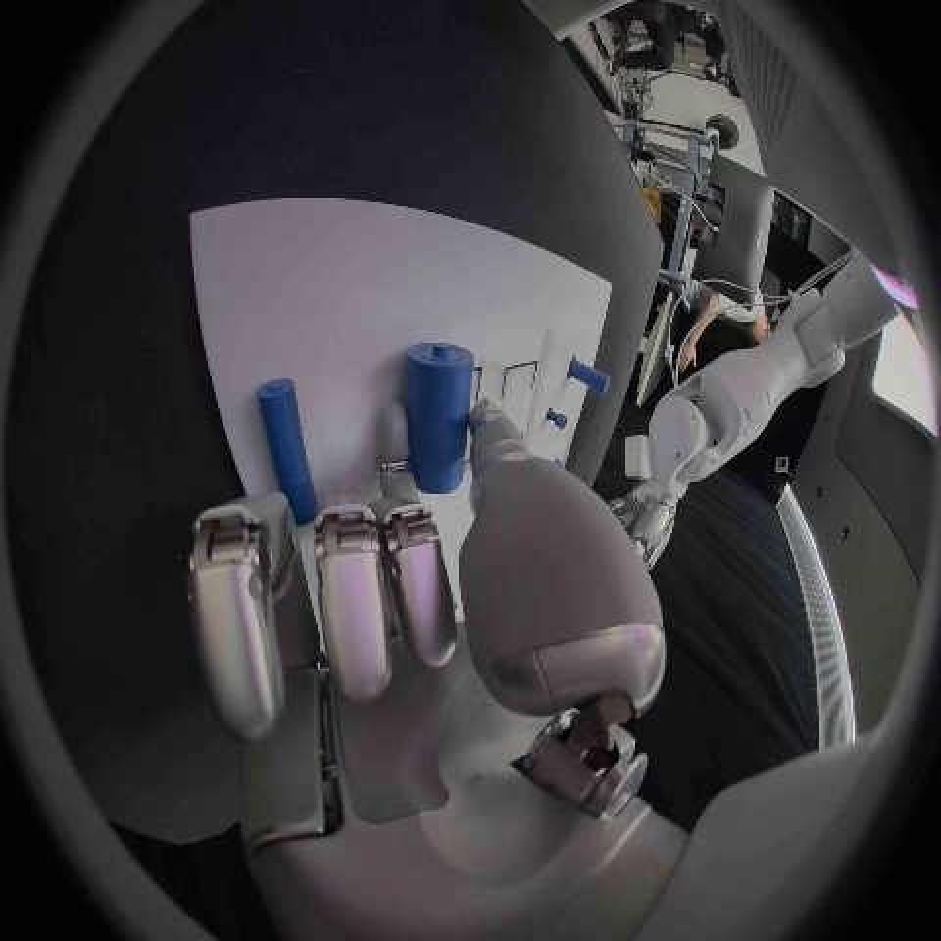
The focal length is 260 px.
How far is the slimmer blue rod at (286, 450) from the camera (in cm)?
8.8
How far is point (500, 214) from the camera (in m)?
0.130
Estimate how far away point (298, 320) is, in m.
0.084
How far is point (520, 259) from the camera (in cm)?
15.5
